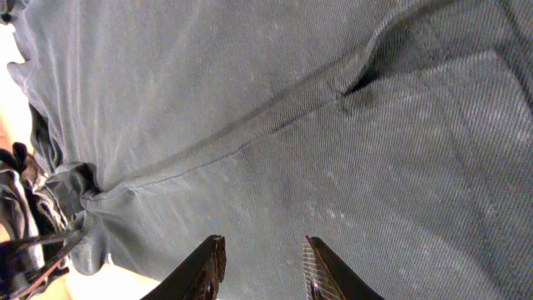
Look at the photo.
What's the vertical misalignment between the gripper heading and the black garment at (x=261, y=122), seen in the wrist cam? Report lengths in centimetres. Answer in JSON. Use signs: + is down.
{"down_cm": -2.3}
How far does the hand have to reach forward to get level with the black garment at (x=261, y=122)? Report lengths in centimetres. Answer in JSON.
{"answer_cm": 7.0}
